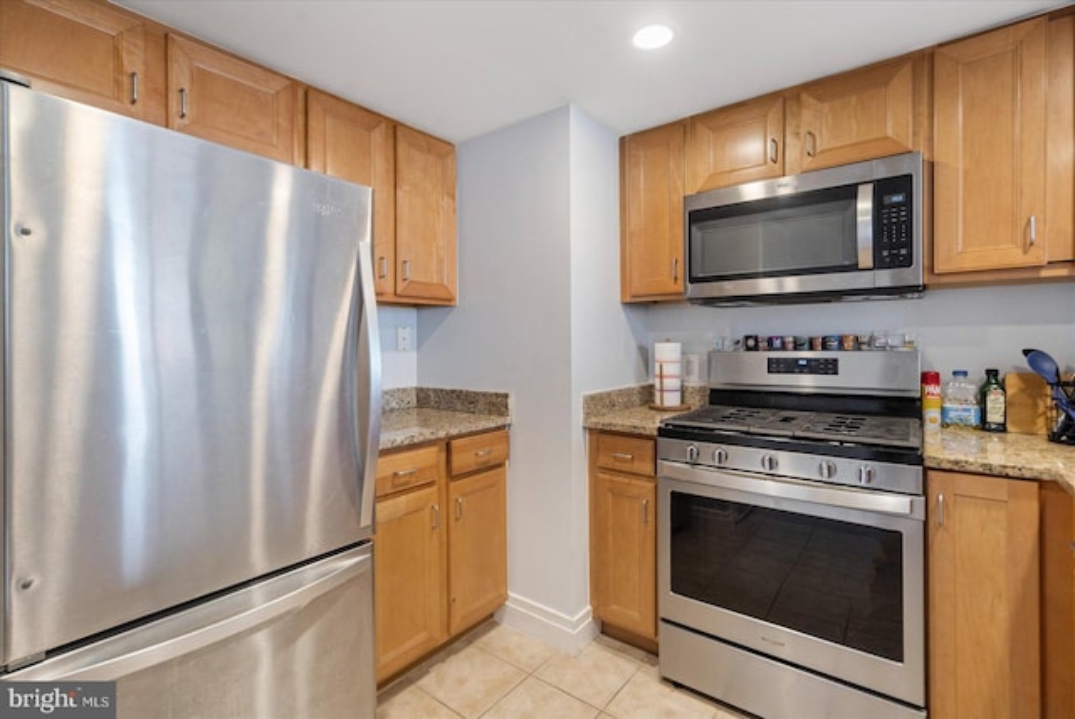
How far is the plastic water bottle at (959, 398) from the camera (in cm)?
187.7
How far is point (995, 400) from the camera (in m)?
1.79
